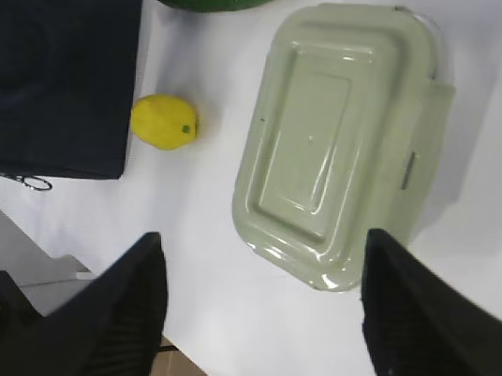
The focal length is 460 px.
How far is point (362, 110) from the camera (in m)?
0.23
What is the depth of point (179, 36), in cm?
43.4
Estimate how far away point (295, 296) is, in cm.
32.3
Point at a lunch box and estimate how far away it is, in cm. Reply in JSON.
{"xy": [338, 141], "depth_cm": 23.9}
